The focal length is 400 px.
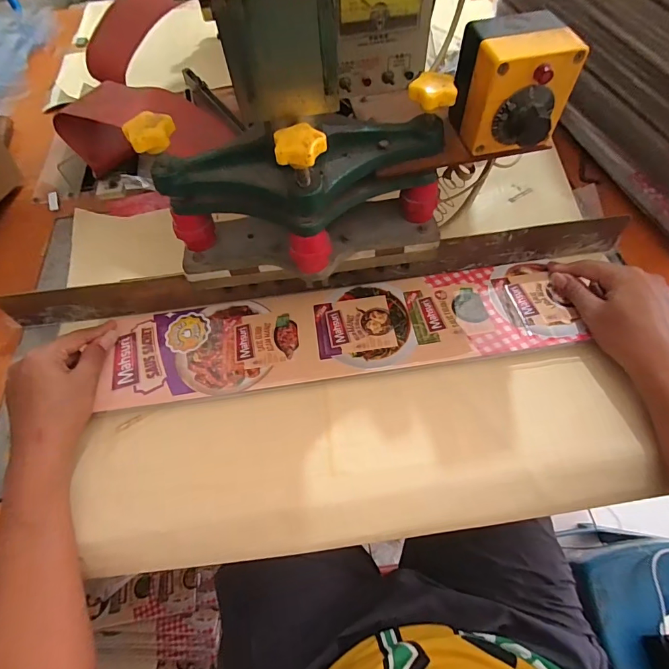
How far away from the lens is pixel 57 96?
73.4 cm

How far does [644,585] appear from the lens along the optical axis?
616 mm

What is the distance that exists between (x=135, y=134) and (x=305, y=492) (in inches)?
13.20

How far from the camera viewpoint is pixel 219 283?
42.7cm

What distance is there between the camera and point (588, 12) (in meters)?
0.532

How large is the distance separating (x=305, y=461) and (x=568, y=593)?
0.365 metres

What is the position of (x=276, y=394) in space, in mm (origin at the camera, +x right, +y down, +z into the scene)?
(-61, 63, 421)

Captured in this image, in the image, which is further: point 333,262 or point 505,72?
point 333,262

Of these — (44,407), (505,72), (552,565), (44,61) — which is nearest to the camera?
(505,72)

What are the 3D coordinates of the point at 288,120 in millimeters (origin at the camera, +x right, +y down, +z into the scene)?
(-34, -161, 301)

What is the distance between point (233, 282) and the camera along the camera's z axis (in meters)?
0.429

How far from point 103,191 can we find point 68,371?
340mm

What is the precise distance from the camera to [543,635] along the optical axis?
0.431 meters

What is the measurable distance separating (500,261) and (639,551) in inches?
21.16

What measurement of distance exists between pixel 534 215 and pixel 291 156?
1.286 feet

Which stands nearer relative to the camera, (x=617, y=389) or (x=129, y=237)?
(x=617, y=389)

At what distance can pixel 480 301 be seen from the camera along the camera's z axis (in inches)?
18.45

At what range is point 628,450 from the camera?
0.385 m

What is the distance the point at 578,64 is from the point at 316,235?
0.232m

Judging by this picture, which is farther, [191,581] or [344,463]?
[191,581]

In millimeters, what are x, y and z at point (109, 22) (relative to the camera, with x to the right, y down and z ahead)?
(-324, -449, 576)

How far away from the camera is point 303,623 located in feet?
1.551

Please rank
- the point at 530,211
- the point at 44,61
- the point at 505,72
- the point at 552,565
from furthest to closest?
the point at 44,61, the point at 530,211, the point at 552,565, the point at 505,72
